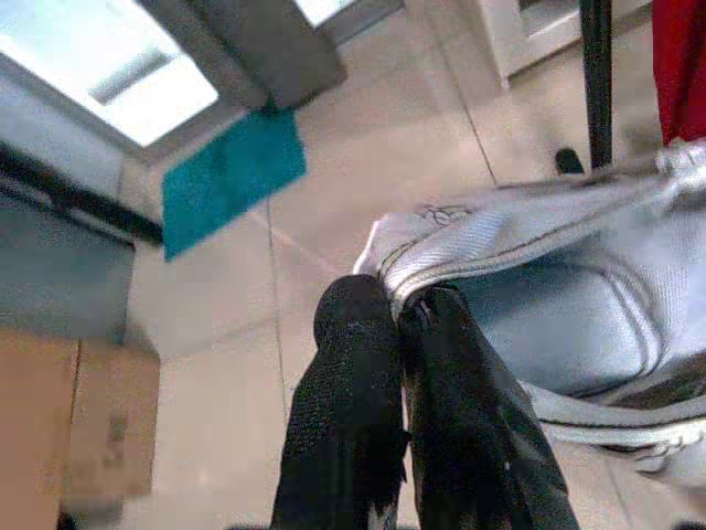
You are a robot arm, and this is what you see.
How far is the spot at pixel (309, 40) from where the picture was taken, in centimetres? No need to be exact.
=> It's 97 cm away.
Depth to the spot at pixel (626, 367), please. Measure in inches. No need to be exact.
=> It's about 5 in away.
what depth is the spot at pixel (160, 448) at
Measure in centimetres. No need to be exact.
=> 105 cm from the camera.
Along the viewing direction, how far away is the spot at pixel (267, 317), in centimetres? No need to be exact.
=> It's about 102 cm away.
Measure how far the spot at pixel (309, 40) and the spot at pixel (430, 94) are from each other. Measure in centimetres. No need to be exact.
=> Around 29 cm.
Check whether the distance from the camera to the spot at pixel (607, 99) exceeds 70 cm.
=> No
